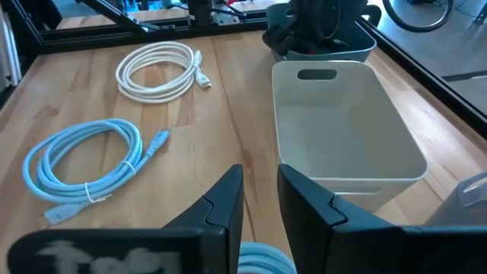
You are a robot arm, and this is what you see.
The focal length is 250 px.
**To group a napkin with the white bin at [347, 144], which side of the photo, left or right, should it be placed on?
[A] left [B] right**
B

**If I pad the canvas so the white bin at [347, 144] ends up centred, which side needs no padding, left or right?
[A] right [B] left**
B

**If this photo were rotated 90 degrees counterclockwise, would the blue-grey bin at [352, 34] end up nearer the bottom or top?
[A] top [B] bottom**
A

